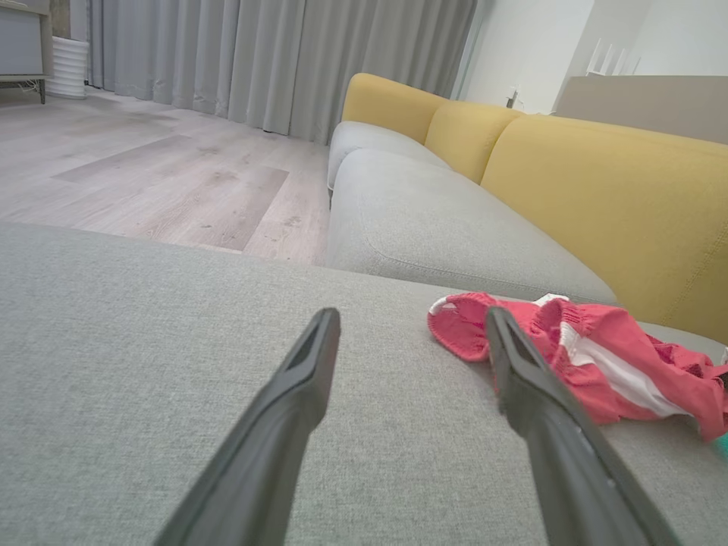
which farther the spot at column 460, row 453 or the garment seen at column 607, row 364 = the garment seen at column 607, row 364
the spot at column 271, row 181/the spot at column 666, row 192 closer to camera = the spot at column 666, row 192
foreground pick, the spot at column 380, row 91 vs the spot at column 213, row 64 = the spot at column 380, row 91
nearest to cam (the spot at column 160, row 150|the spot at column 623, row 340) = the spot at column 623, row 340
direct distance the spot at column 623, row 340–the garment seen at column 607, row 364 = 0.02 meters
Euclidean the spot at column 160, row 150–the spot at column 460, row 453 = 2.25 meters
